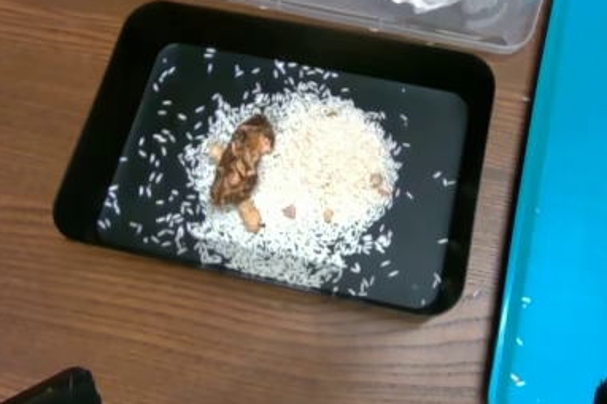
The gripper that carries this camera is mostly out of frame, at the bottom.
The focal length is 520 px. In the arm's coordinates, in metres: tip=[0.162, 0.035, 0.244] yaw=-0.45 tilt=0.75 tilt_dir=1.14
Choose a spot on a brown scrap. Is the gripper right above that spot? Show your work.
Brown scrap: pixel (242, 158)
Spot straight below the gripper: (351, 378)
Error right in the picture ≈ -0.079 m
Error up in the picture ≈ 0.146 m
Picture right, in the arm's axes = (cos(yaw), sin(yaw)) = (cos(-0.45), sin(-0.45)) = (0.900, -0.435)
Picture up, in the arm's axes = (-sin(yaw), cos(yaw)) = (0.435, 0.900)
Move = error right × picture right + error up × picture up = -0.079 × (0.900, -0.435) + 0.146 × (0.435, 0.900) = (-0.008, 0.166) m
New position = tip + move = (0.162, 0.035) + (-0.008, 0.166) = (0.154, 0.201) m
Length of the move = √((-0.008)² + 0.166²) = 0.166 m
Lined up (within 0.02 m)? 0.166 ≥ 0.02, so no
